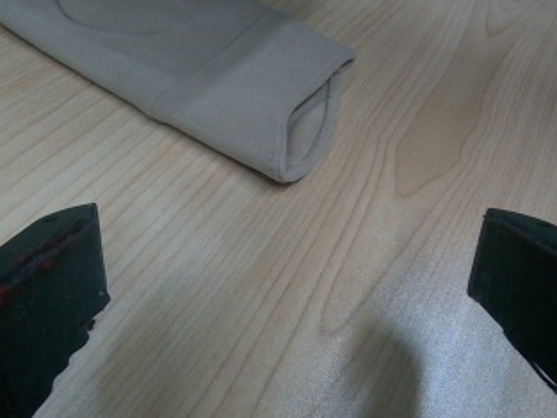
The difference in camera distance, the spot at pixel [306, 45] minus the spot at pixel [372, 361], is 3 inches.
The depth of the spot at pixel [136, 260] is 5 inches.
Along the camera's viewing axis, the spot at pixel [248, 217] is 5 inches out.
